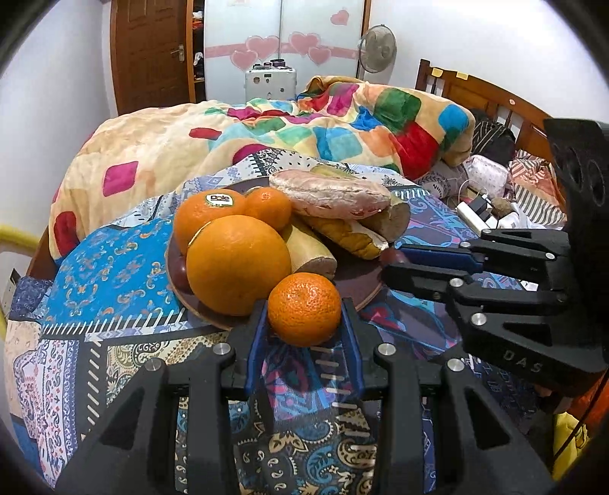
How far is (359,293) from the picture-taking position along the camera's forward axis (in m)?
0.15

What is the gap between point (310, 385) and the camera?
12.3 cm

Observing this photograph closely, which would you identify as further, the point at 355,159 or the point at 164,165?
the point at 355,159

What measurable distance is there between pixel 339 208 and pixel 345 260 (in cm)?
5.1

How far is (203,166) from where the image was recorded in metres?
0.38

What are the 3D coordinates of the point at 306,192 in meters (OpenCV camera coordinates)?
(0.001, -0.035, 0.154)

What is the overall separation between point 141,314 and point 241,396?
0.14 m

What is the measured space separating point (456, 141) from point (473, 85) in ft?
2.79

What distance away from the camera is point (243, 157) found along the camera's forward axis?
381 mm

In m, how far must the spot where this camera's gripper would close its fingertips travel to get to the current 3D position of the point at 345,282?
0.05

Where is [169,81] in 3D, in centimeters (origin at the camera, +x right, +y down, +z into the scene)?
(-135.2, -163.9, 160.7)

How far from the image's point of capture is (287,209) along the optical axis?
0.15 m

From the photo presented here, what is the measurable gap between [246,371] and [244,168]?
14.16 inches

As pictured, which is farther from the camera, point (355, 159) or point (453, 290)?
point (355, 159)

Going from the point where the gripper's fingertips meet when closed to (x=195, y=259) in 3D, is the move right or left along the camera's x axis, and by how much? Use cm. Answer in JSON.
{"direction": "left", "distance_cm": 5.8}

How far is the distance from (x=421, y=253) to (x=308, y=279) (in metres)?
0.07

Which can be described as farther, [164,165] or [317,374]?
[164,165]

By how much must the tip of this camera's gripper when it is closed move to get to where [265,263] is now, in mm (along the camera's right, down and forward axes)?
(-21, -26, -11)

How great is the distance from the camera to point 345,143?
0.52 meters

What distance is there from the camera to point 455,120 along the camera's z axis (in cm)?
46.3

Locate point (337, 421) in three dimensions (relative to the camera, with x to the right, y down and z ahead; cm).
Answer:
(1.8, 10.1, 10.6)

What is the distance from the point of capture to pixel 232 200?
0.16m

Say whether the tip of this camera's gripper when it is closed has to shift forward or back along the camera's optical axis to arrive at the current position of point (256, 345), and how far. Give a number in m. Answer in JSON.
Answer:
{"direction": "back", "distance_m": 0.049}

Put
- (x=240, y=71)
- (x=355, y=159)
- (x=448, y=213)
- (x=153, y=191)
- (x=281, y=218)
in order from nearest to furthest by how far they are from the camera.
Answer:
(x=281, y=218), (x=448, y=213), (x=153, y=191), (x=355, y=159), (x=240, y=71)

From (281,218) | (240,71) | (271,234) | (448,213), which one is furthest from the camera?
(240,71)

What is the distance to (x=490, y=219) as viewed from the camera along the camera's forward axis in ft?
1.67

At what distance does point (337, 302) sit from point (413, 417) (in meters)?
0.07
